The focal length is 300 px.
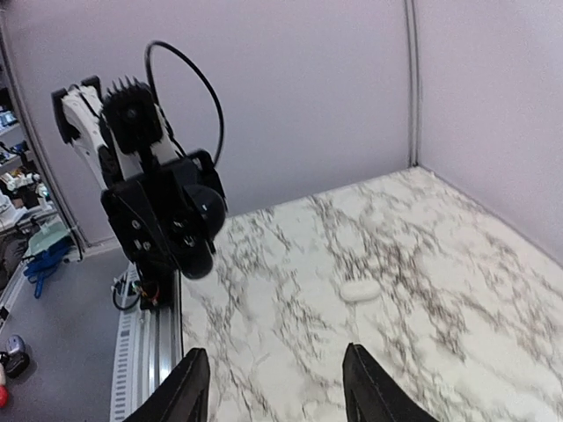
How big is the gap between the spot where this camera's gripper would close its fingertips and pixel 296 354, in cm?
35.2

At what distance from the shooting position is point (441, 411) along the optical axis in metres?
0.284

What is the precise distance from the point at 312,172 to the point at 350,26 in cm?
41.4

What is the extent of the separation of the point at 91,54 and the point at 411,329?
2.721ft

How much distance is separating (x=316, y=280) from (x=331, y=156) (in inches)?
16.13

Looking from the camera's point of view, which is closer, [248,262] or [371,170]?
[248,262]

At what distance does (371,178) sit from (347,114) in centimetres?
22.6

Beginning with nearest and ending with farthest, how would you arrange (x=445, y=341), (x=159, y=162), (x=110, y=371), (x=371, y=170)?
(x=159, y=162) → (x=445, y=341) → (x=110, y=371) → (x=371, y=170)

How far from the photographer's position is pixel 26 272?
0.599 m

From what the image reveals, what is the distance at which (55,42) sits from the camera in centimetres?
49.6

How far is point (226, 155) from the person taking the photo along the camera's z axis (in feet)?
2.443

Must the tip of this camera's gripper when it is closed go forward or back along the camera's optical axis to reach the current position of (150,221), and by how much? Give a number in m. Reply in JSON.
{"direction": "forward", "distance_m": 0.096}

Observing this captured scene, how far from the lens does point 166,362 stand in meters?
0.418

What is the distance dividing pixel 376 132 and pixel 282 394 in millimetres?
729

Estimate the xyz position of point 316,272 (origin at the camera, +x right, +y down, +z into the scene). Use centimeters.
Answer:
(7.8, 11.7, 54.6)

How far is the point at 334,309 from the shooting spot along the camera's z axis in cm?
46.7

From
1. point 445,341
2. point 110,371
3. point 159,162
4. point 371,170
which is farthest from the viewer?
point 371,170

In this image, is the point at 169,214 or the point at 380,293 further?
the point at 380,293

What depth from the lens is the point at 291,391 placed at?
357 millimetres

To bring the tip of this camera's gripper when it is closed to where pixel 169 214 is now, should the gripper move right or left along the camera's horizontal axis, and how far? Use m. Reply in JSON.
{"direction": "left", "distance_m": 0.088}

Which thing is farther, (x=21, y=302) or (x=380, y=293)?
(x=21, y=302)

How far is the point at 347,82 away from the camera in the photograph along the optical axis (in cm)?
74.2

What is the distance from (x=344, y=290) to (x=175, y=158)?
1.226 ft

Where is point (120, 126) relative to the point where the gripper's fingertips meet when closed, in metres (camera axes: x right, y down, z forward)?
(-0.108, -0.110, 0.096)

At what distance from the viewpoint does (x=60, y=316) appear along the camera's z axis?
522mm

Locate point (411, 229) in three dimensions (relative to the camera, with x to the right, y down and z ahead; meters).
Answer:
(0.292, 0.044, 0.601)

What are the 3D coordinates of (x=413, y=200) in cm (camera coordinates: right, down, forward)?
(34.5, -2.3, 69.5)
